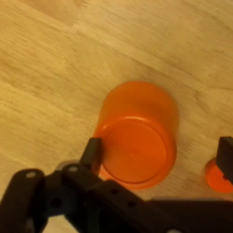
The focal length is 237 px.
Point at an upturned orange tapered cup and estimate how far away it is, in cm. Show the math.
Location: (135, 152)
Edges: (93, 132), (175, 138)
Span in pixels = √((175 − 93)² + (138 − 132)²) = 82 px
Actual span ≈ 5.5 cm
Depth = focal length × actual span / span in pixels = 237 × 5.5 / 82 = 15.9 cm
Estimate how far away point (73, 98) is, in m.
0.24
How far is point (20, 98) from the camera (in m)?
0.24
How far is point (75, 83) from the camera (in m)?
0.23
